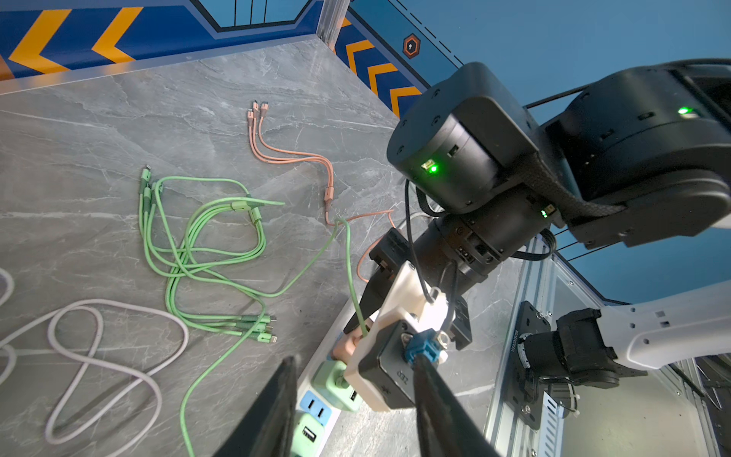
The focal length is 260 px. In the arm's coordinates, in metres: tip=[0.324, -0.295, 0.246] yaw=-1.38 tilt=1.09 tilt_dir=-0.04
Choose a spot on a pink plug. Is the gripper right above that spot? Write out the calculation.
Pink plug: at (343, 347)
Where the gripper would land: (264, 392)
Error right in the picture ≈ 0.055 m
Error up in the picture ≈ 0.031 m
Picture right, in the arm's axes = (cos(yaw), sin(yaw)) = (cos(-1.38), sin(-1.38)) = (0.190, -0.982)
Picture up, in the arm's axes = (-sin(yaw), cos(yaw)) = (0.982, 0.190)
Move = error right · picture right + error up · picture up = 0.055 · (0.190, -0.982) + 0.031 · (0.982, 0.190) = (0.041, -0.048) m
New position = tip + move = (0.324, -0.295) + (0.041, -0.048) = (0.365, -0.343) m
Distance to move = √(0.041² + (-0.048)²) = 0.063 m
Lined up (within 0.02 m)? 0.063 ≥ 0.02, so no
